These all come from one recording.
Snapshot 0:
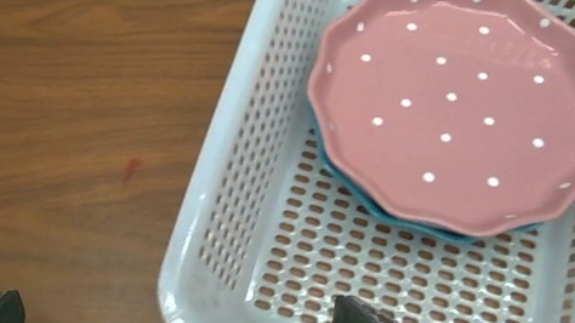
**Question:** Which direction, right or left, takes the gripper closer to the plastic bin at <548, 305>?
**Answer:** right

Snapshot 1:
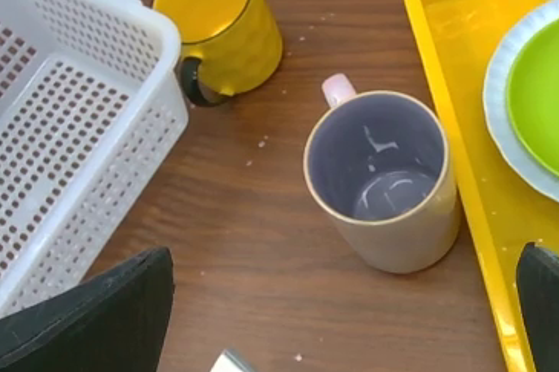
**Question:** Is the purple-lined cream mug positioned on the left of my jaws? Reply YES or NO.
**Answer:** NO

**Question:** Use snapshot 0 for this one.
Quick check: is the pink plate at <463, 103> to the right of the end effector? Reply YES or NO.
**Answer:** YES

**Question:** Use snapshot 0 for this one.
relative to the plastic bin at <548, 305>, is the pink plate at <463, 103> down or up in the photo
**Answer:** up

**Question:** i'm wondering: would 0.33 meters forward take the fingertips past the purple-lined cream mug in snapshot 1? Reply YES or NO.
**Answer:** YES

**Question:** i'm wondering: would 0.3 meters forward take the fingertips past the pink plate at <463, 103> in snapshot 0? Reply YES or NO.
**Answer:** YES

